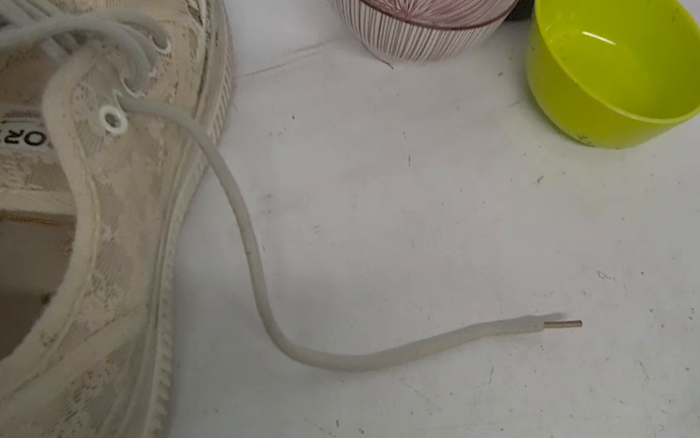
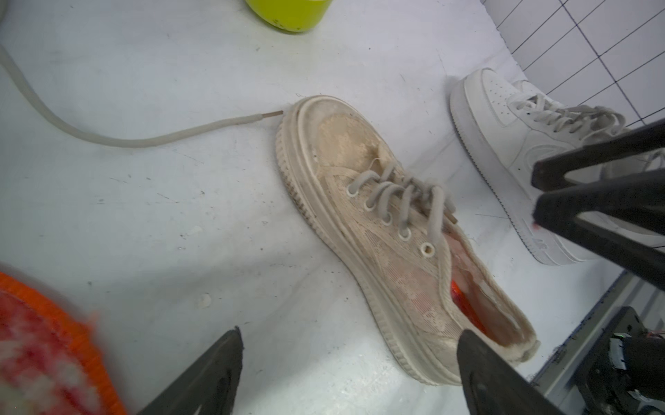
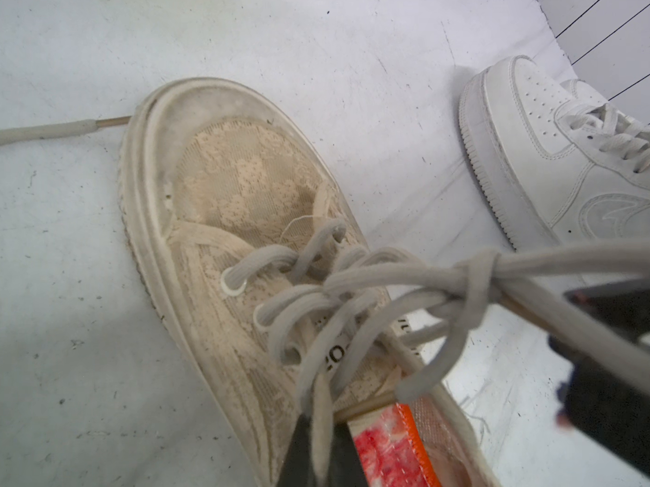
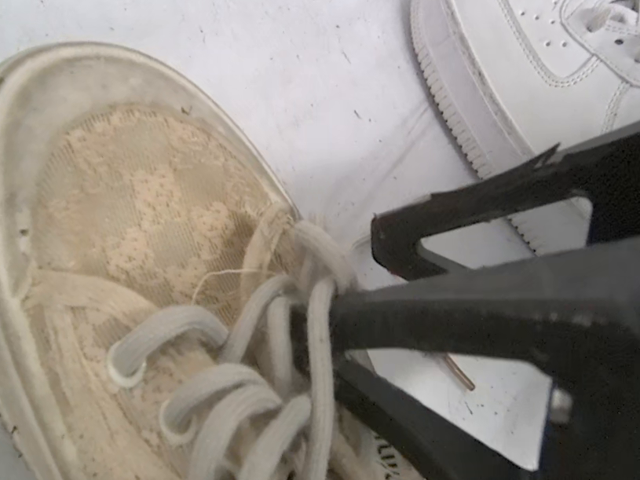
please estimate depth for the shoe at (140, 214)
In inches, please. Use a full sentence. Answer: Relative to the camera, the shoe at (140, 214) sits at a depth of 5.3 inches.
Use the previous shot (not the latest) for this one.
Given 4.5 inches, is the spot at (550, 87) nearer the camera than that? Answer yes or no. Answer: No
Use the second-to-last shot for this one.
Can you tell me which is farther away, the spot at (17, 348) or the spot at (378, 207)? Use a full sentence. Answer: Given the spot at (17, 348) and the spot at (378, 207), the farther one from the lens is the spot at (378, 207).
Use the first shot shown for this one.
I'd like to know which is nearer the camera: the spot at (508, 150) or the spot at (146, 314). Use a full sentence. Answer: Of the two, the spot at (508, 150) and the spot at (146, 314), the one nearest the camera is the spot at (146, 314).
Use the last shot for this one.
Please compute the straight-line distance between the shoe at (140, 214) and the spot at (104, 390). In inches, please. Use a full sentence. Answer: distance from the shoe at (140, 214) to the spot at (104, 390) is roughly 1.8 inches
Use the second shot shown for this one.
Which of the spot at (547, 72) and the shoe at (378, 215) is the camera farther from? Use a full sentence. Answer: Comparing the shoe at (378, 215) and the spot at (547, 72), the more distant object is the spot at (547, 72).
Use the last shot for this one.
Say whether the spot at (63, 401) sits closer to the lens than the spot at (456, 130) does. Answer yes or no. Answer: Yes
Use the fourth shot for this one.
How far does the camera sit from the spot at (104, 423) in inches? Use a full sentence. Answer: The spot at (104, 423) lies at roughly 4.0 inches from the camera.
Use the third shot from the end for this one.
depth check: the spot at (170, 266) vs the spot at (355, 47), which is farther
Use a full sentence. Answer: Between the spot at (170, 266) and the spot at (355, 47), the greater distance from the camera belongs to the spot at (355, 47).
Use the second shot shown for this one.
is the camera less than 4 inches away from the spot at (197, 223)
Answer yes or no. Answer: No
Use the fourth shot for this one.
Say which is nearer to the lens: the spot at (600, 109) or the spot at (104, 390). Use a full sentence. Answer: Of the spot at (600, 109) and the spot at (104, 390), nearest the camera position is the spot at (104, 390).
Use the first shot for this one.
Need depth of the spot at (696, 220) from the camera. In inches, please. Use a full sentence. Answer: The spot at (696, 220) appears at a camera distance of 11.9 inches.
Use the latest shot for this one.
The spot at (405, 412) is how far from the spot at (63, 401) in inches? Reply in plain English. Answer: Straight-line distance, the spot at (63, 401) to the spot at (405, 412): 2.9 inches.
